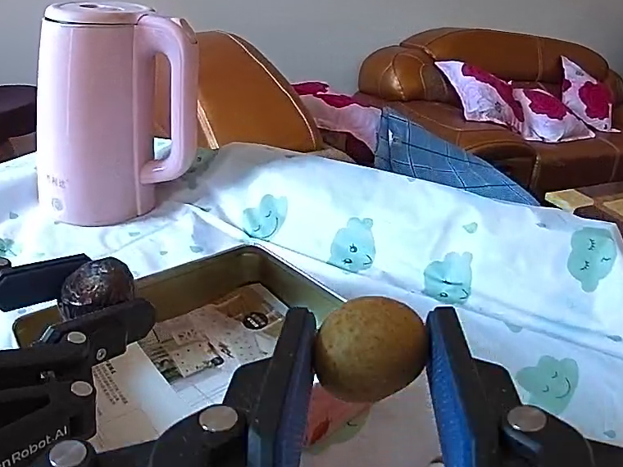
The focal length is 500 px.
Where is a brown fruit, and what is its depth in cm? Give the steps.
Pixel: (370, 346)
Edge pixels: (371, 296), (371, 402)
Size in the image = 402 - 296 = 106 px
True size: about 2.4 cm
Distance from the camera = focal length * true size / size in the image = 500 * 2.4 / 106 = 11.3 cm
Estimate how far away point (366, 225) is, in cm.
45.3
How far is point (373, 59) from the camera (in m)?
2.592
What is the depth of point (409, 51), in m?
2.532
